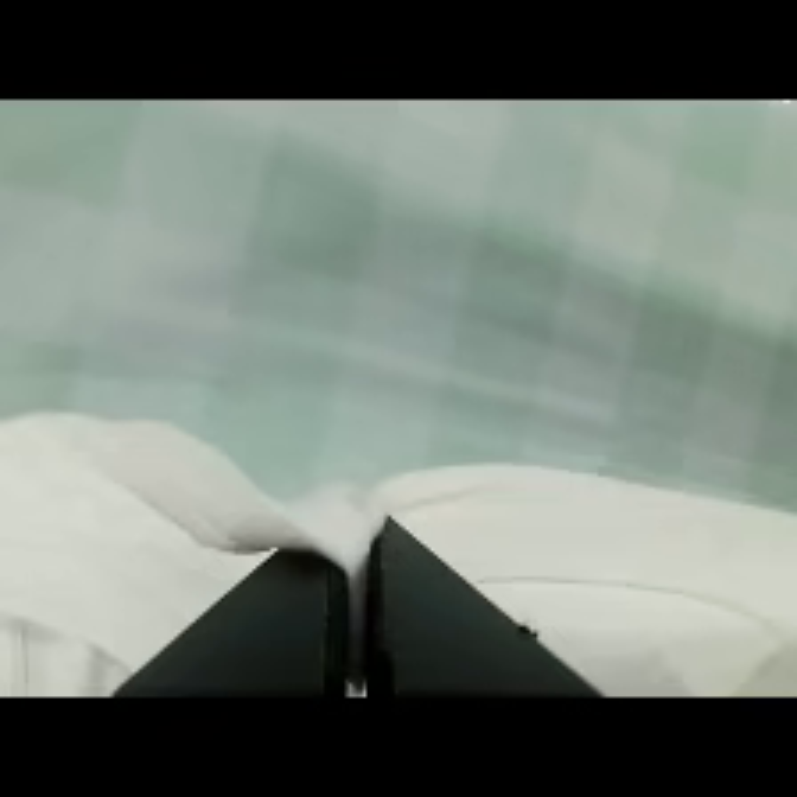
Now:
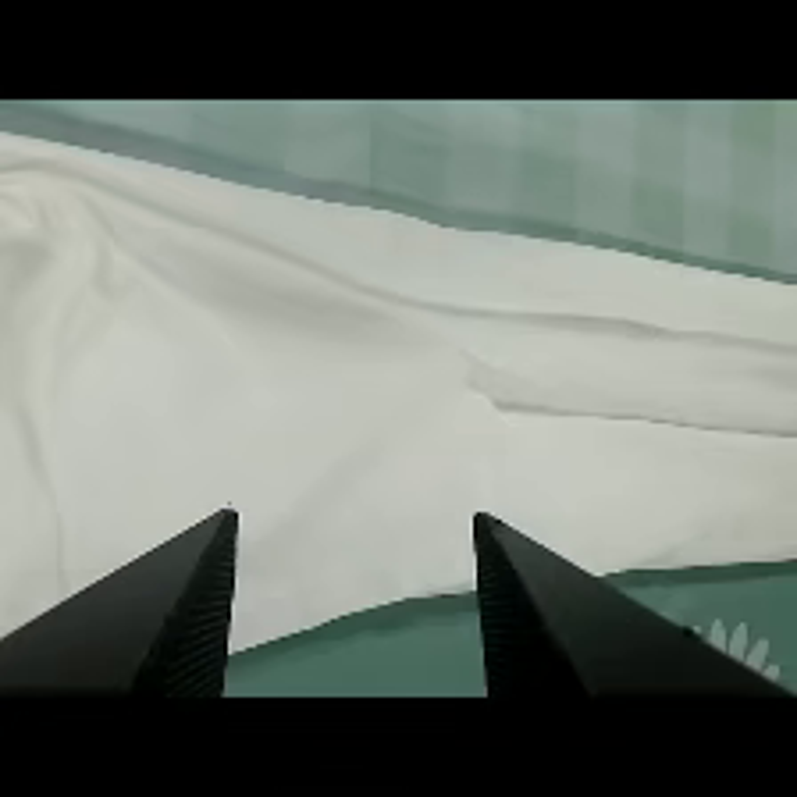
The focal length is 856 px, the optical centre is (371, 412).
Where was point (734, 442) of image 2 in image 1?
out of view
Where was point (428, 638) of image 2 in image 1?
out of view
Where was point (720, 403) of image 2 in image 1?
out of view
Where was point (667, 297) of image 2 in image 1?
out of view
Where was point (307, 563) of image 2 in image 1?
out of view
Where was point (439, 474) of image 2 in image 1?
out of view
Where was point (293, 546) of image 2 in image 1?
out of view
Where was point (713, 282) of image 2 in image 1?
out of view
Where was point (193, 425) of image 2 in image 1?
out of view
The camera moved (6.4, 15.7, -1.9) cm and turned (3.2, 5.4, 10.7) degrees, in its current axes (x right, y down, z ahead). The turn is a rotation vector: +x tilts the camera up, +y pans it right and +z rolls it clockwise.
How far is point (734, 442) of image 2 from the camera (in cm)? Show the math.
Same point in image 1: out of view, so can't triangulate
Depth ≈ 47.7 cm
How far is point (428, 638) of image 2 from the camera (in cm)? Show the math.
Same point in image 1: out of view, so can't triangulate
Depth ≈ 36.6 cm
